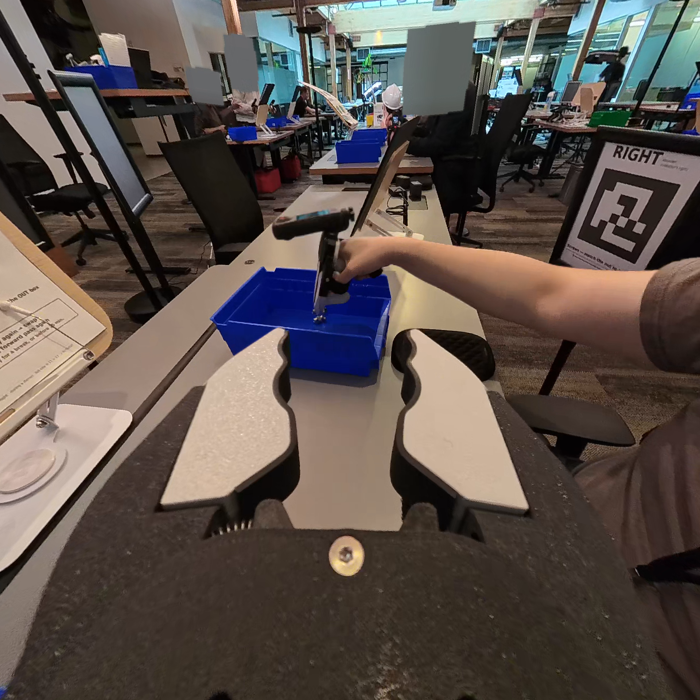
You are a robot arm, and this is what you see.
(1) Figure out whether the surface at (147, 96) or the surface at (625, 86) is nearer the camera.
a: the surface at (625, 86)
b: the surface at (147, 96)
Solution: b
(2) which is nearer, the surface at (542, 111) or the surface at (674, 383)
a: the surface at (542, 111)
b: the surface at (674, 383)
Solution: b
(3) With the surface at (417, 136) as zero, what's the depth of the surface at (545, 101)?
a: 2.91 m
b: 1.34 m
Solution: a
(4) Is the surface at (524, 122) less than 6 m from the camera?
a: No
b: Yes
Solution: b
